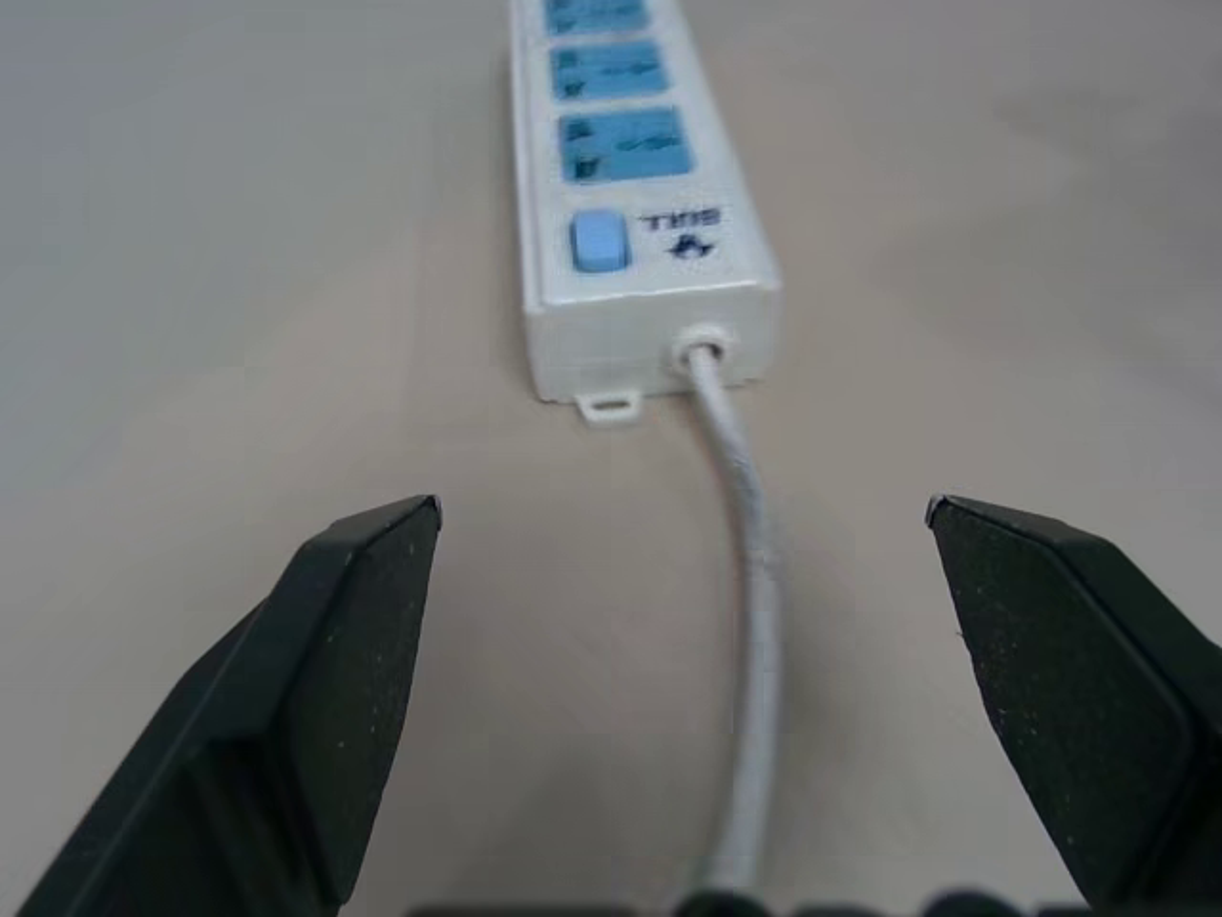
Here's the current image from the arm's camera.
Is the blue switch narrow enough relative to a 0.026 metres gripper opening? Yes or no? Yes
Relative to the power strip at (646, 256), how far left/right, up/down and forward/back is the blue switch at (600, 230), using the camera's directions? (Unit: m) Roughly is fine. 0.01 metres left, 0.01 metres up, 0.00 metres forward
